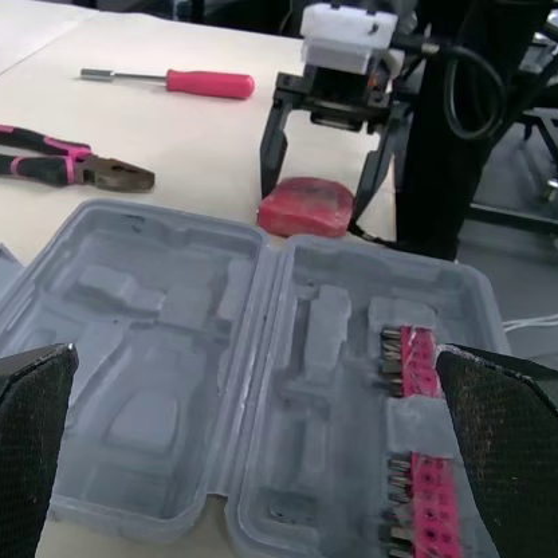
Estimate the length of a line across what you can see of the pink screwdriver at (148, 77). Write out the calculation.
True size ≈ 18.0 cm
Endpoints: (82, 71), (254, 88)
Size in the image = sqrt((254 - 82)^2 + (88 - 71)^2) = 173 px
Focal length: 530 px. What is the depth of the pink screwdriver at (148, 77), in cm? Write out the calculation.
Depth = focal length * true size / size in the image = 530 * 18.0 / 173 = 55.1 cm
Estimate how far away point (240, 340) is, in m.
0.255
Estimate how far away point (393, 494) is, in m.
0.212
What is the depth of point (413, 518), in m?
0.199
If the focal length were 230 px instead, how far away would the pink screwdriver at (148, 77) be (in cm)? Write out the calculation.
Depth = focal length * true size / size in the image = 230 * 18.0 / 173 = 23.9 cm
